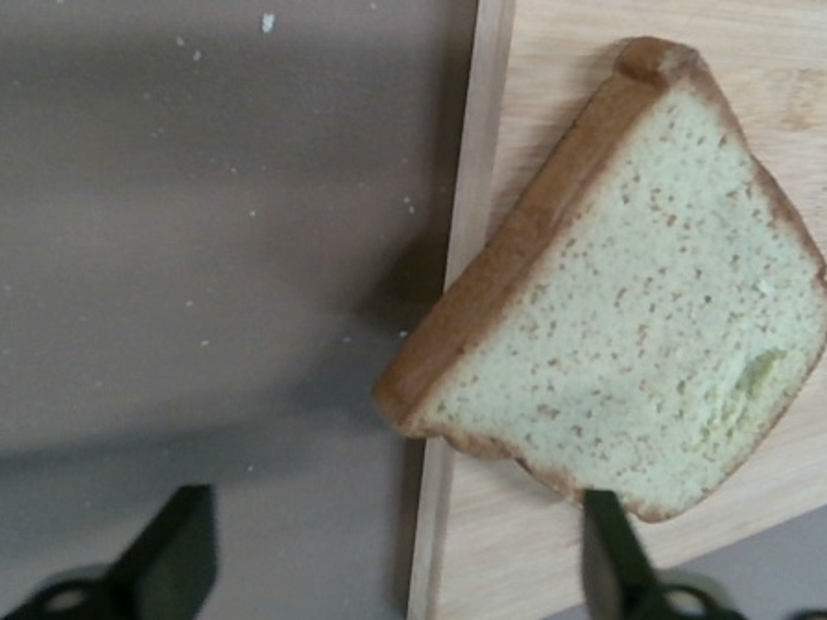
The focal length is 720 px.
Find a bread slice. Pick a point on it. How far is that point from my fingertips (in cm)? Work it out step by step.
Where the fingertips would meet: pixel (404, 514), depth ≈ 16.4 cm
Bread slice: pixel (645, 310), depth ≈ 19.5 cm
Ahead = object depth - fingertip depth = 19.5 - 16.4 = 3.1 cm
Right of the fingertips ≈ 6.4 cm
Down from the fingertips ≈ -4.4 cm
Straight-line distance = √(ahead² + right² + down²) = √(3.1² + 6.4² + (-4.4)²) = 8.4 cm
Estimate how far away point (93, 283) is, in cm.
15.7
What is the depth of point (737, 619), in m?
0.109
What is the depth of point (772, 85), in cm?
21.1
